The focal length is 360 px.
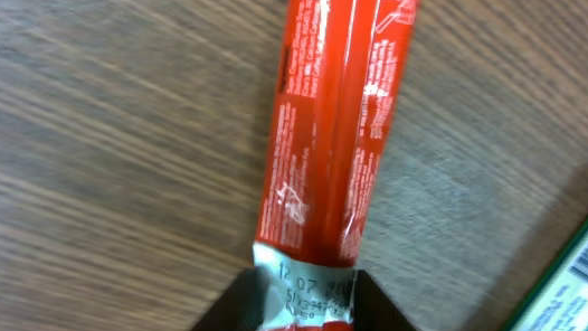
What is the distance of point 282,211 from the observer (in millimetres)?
85

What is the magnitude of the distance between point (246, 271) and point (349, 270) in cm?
2.5

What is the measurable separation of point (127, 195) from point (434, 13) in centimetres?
9.2

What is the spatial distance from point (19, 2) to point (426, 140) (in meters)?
0.10

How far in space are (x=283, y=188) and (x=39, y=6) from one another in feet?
0.21

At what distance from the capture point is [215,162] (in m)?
0.09

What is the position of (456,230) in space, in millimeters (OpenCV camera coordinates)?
(53, 21, 116)

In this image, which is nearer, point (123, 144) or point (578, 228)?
point (123, 144)

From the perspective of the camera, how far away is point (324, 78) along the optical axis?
0.08m

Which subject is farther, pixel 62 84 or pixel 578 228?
pixel 578 228

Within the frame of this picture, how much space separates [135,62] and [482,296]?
0.13 meters

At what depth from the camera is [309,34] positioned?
76mm

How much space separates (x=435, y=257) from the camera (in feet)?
0.39

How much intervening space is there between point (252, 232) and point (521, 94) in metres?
0.09

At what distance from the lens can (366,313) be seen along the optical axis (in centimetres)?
7.4

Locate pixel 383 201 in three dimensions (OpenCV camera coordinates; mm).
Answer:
(27, 11, 107)

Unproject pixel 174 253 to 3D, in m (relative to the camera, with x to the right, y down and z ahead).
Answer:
(-0.032, 0.023, 0.099)

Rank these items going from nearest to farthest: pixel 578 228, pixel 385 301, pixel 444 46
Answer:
pixel 385 301 < pixel 444 46 < pixel 578 228

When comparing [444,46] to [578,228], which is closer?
[444,46]

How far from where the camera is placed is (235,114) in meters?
0.09

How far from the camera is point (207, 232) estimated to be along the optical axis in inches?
3.89

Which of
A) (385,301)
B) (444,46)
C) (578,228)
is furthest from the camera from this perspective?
(578,228)

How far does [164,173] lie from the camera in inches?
3.62
